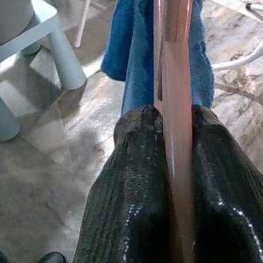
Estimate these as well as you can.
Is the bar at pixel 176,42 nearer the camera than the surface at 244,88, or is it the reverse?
The bar at pixel 176,42
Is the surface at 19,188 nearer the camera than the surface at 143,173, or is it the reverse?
The surface at 143,173
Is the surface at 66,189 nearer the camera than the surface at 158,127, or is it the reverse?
The surface at 158,127
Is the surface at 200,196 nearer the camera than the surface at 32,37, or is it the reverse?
The surface at 200,196
